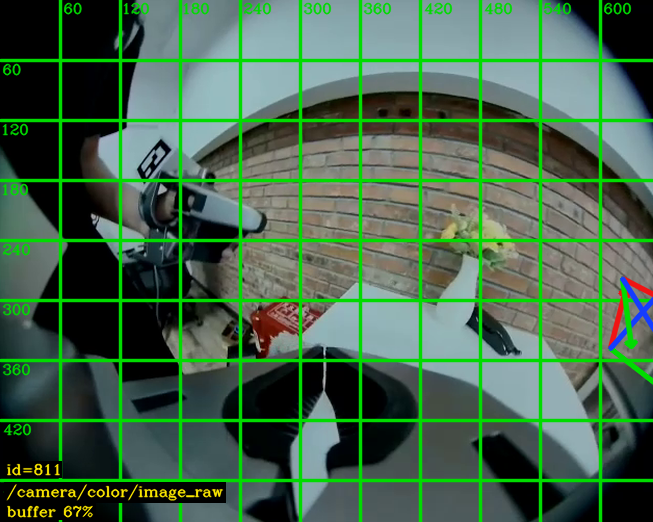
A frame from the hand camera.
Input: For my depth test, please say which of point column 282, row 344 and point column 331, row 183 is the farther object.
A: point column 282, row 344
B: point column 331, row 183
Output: B
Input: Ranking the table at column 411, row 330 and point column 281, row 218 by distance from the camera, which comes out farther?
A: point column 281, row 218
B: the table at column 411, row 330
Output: A
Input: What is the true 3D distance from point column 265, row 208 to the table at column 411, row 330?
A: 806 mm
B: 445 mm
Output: A
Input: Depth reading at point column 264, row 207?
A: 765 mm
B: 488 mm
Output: A
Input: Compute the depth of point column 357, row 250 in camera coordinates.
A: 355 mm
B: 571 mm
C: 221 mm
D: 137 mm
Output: B
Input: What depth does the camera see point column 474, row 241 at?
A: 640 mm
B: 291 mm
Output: B
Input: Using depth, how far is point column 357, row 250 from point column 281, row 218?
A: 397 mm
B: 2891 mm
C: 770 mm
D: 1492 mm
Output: A
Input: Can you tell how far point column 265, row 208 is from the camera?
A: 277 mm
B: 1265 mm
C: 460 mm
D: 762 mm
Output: D
